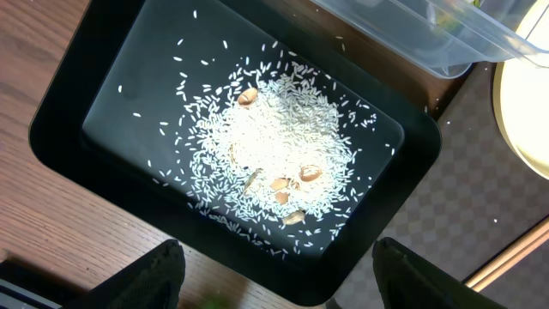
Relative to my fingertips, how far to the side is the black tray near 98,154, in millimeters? Roughly 158 millimeters to the left for the black tray near 98,154.
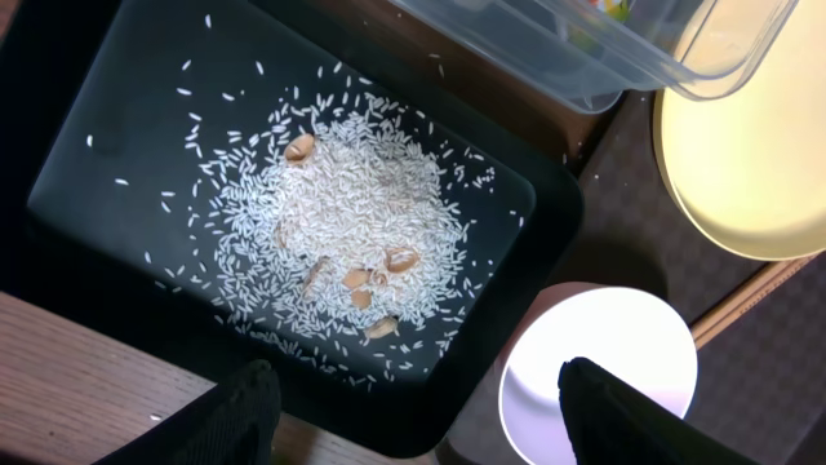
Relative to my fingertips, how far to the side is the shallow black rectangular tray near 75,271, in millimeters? Roughly 186 millimeters to the left for the shallow black rectangular tray near 75,271.
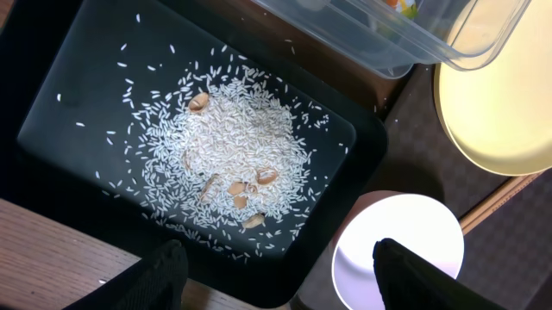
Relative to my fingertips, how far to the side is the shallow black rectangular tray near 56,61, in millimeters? Roughly 171 millimeters to the left for the shallow black rectangular tray near 56,61.
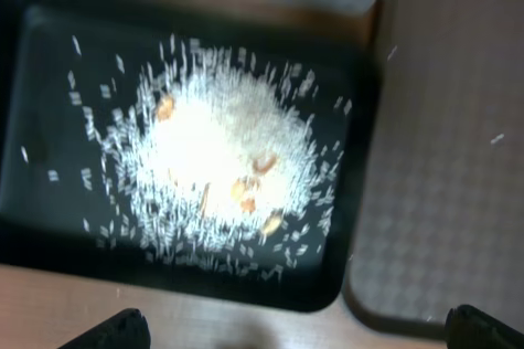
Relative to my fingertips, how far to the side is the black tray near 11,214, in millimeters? Roughly 211 millimeters to the left for the black tray near 11,214.
